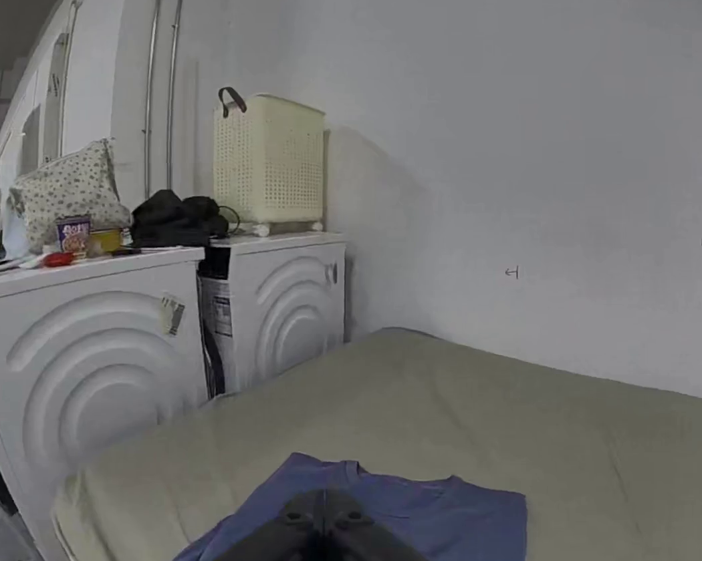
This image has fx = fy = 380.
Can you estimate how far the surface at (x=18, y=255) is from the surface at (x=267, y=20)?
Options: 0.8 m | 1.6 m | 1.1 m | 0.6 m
1.6 m
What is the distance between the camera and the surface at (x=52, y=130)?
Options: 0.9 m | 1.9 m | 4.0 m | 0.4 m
1.9 m
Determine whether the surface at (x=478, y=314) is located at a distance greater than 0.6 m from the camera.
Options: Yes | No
Yes
